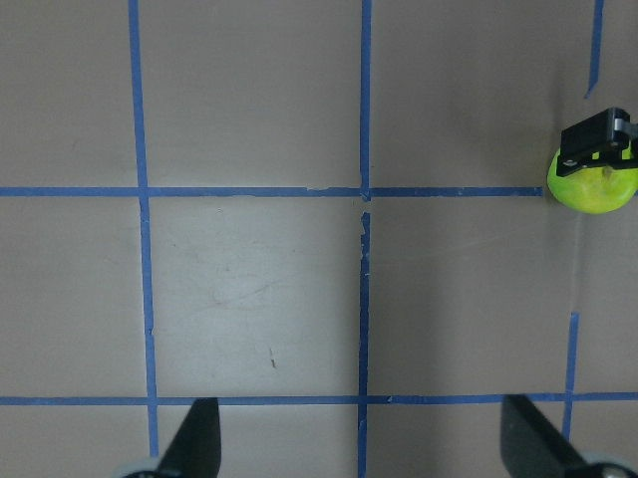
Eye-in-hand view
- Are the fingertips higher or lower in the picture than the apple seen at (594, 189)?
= lower
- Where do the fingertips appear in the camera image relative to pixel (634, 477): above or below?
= above
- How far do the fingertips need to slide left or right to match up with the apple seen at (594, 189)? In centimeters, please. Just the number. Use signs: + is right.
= +24.5
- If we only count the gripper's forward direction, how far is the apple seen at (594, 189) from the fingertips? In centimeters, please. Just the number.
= 29.2
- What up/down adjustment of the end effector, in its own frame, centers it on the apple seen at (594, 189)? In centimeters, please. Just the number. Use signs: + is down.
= -7.4
